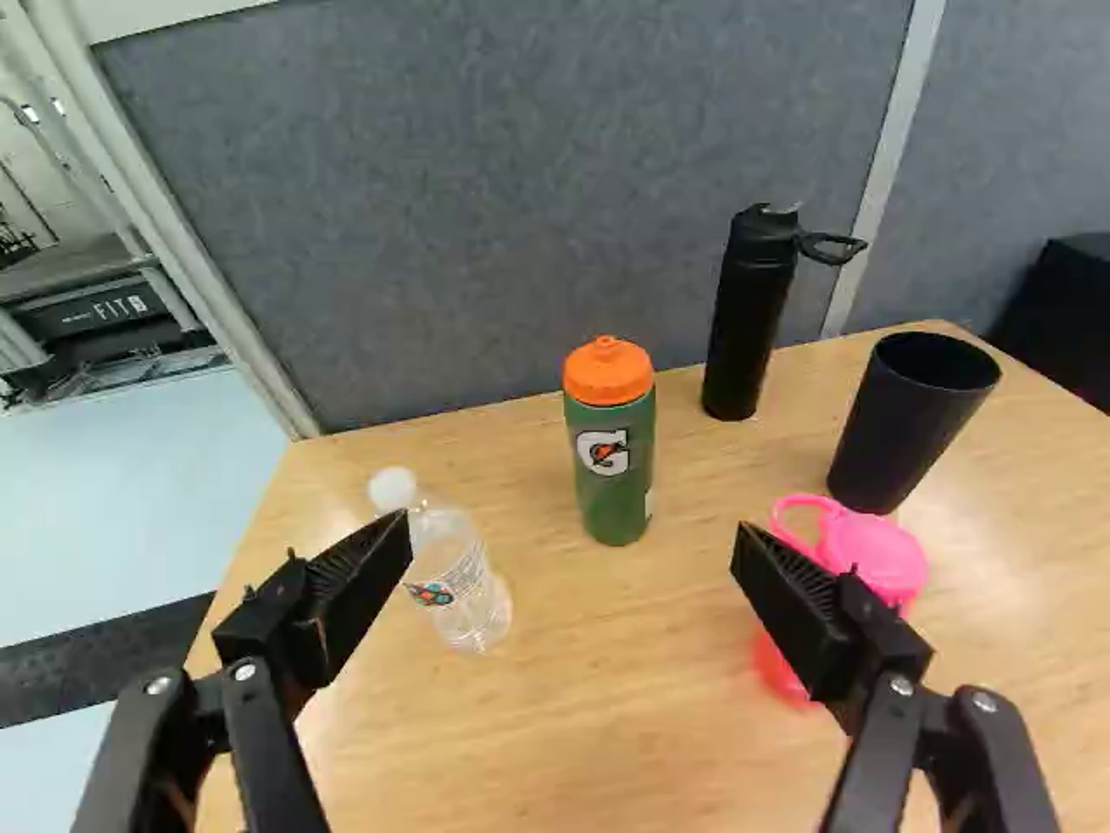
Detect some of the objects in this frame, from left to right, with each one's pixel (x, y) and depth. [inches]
- clear plastic water bottle: [450, 573], 11.0 in
- green bottle: [609, 405], 11.9 in
- black water bottle: [765, 243], 15.7 in
- pink bottle: [890, 561], 8.2 in
- black cup: [916, 393], 12.4 in

